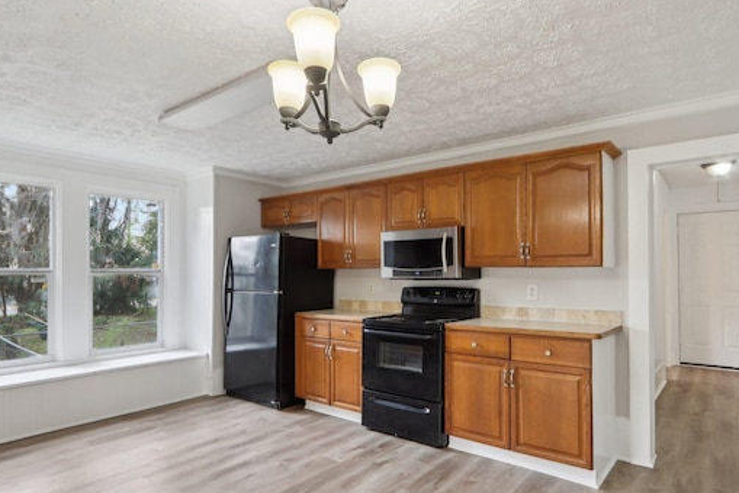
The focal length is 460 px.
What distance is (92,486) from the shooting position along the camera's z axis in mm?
2846

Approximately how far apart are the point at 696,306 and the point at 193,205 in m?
6.30

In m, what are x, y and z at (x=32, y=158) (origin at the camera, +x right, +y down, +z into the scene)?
(-2.84, -0.74, 4.14)

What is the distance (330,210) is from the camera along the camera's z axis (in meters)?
4.58

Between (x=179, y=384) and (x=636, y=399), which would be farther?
(x=179, y=384)

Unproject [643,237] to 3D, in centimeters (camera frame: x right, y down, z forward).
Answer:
(185, -6, 300)

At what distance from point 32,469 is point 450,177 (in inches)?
139

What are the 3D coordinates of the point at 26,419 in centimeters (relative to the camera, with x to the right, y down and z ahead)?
(-266, 136, 374)

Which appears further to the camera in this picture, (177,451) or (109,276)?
(109,276)

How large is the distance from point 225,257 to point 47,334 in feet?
5.41

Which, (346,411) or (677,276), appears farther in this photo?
(677,276)

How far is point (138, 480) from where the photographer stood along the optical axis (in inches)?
115

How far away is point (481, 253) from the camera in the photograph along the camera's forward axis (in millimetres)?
3495

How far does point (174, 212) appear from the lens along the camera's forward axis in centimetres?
510

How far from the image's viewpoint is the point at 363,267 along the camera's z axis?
4.34 m

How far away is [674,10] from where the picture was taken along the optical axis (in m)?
1.81

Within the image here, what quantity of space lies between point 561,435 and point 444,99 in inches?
86.4

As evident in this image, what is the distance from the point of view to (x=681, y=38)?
79.7 inches

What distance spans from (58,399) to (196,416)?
107 cm

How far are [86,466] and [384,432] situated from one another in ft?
6.71

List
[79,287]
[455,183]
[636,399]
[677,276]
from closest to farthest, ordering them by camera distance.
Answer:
1. [636,399]
2. [455,183]
3. [79,287]
4. [677,276]

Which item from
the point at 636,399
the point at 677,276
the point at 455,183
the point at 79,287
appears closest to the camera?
the point at 636,399

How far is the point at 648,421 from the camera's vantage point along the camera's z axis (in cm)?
293
